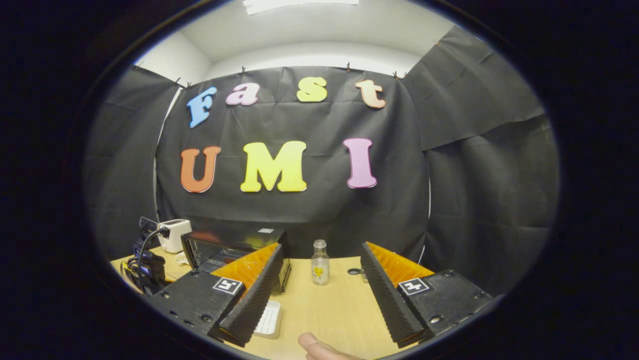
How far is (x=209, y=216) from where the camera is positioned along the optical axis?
2.342 ft

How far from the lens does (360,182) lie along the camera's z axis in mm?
804

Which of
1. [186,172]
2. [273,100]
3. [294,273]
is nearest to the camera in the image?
[294,273]

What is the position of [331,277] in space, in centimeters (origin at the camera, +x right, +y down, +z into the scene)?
(4.2, 40.7, 51.2)

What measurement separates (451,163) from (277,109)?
3.371 feet

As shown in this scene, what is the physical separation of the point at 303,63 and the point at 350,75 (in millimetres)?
404

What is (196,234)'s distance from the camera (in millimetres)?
416

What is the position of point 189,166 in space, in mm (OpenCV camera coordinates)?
(-788, -113, 721)

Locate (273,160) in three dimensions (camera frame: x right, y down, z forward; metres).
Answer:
(-0.246, -0.134, 0.811)

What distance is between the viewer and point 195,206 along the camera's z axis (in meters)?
0.701

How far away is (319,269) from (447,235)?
0.677 metres

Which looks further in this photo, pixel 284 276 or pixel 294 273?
pixel 294 273

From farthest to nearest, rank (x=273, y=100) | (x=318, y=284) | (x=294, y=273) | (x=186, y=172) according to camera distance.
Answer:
(x=273, y=100)
(x=186, y=172)
(x=294, y=273)
(x=318, y=284)

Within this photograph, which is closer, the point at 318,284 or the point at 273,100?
the point at 318,284

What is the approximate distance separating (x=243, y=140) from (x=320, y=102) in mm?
524

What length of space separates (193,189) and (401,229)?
1.218m

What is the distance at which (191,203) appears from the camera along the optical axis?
2.288 feet

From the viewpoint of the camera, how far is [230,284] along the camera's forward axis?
0.062 m

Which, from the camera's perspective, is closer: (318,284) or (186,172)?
(318,284)

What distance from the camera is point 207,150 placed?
30.08 inches

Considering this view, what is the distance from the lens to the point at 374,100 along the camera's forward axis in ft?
2.864

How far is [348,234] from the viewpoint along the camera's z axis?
0.782 m

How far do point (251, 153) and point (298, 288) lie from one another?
2.498ft
